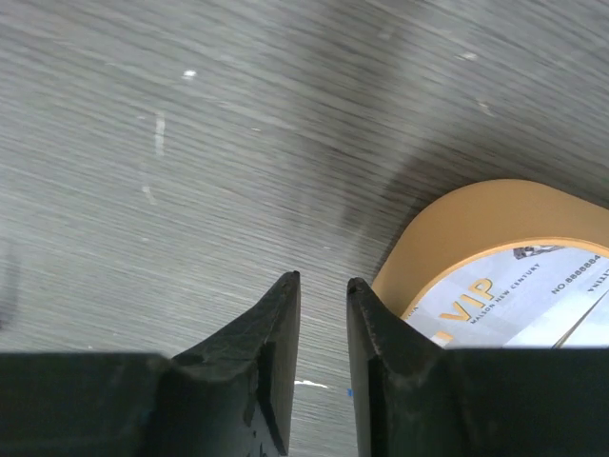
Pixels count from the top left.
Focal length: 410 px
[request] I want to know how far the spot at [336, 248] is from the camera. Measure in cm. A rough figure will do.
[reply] The spot at [336, 248] sits about 17cm away.
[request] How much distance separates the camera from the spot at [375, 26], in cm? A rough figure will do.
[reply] About 12cm from the camera.
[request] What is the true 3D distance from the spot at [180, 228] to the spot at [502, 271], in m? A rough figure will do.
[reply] Estimated: 0.13m.
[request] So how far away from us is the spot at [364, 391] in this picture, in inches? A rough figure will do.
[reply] It's roughly 4in from the lens.
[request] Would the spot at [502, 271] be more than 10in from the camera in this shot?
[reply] No
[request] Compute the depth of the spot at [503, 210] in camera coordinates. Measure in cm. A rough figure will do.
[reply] I'd say 13cm.
